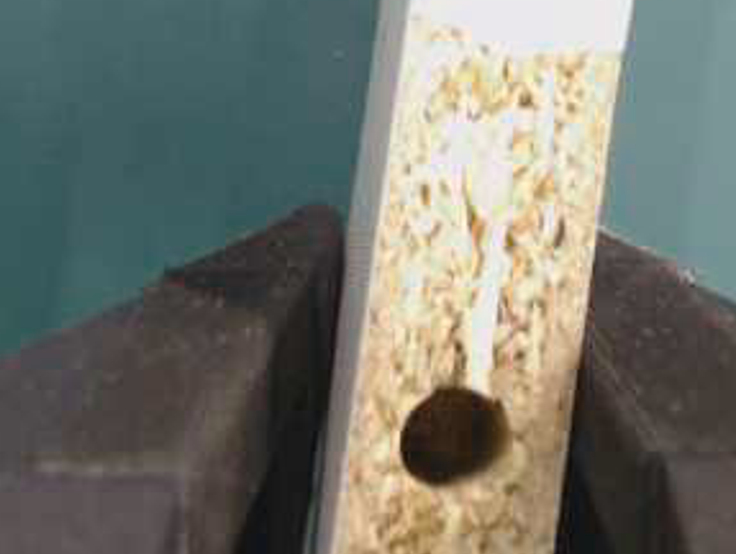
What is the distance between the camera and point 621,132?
153mm

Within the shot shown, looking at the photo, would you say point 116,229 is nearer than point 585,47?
No

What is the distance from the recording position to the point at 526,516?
0.127 metres

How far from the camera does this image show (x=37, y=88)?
149 millimetres

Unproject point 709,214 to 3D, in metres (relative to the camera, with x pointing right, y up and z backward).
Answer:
(0.032, 0.006, -0.154)

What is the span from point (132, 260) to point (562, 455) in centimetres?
4.6

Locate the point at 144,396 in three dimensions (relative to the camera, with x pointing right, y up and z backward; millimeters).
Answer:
(-13, -7, -95)

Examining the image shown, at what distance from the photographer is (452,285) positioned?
0.414ft

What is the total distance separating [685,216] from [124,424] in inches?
3.08

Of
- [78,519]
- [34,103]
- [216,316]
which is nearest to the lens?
[78,519]

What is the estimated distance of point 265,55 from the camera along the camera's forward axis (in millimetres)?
151

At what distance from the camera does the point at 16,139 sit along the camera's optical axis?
14.9cm

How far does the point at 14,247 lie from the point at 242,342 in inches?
1.99

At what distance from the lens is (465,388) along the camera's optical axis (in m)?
0.127

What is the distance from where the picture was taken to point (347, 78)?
0.496 feet

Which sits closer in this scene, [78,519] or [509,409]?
[78,519]

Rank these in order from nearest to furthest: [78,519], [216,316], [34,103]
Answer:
1. [78,519]
2. [216,316]
3. [34,103]

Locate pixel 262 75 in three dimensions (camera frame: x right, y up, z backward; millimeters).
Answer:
(-10, 19, -151)

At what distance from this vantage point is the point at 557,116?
4.99 inches

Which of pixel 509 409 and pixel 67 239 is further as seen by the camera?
pixel 67 239

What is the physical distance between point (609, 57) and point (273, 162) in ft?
0.122

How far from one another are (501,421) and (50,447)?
4.9 cm
